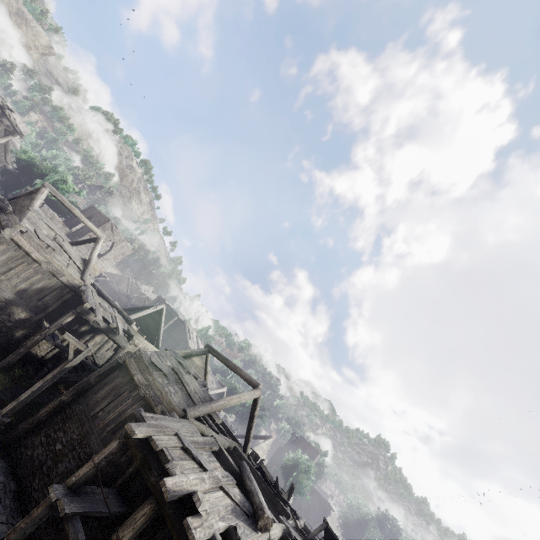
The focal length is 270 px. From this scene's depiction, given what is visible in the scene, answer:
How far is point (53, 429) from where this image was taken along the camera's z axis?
456 inches

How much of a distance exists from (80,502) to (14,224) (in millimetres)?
14931

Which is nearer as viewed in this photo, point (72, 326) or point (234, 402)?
point (234, 402)

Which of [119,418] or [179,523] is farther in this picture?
[119,418]

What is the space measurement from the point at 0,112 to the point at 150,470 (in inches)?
1246

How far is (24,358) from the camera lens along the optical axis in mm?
16969

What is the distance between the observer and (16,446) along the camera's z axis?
11320 millimetres

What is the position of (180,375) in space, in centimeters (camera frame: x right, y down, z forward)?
(-438, 516, 1315)

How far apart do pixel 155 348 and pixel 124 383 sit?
12.2m

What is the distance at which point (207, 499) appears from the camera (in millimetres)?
7309

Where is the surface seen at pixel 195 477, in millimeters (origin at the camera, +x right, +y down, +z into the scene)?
(-2090, 5822, 7559)

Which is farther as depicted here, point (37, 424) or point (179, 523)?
point (37, 424)

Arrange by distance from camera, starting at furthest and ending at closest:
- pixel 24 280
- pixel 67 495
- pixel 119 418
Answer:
1. pixel 24 280
2. pixel 119 418
3. pixel 67 495

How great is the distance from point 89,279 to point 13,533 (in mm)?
20569

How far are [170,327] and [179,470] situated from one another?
133 feet

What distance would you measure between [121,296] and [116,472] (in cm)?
4431

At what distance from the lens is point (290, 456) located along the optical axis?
130 feet

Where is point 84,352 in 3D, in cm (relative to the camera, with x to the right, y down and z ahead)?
(-809, 359, 1180)

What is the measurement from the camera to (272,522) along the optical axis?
7.73 metres

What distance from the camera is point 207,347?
18062 mm

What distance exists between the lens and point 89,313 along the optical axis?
16906 mm

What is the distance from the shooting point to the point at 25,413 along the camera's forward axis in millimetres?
14391

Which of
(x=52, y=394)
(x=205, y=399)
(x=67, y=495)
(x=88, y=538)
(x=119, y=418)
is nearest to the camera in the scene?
(x=67, y=495)
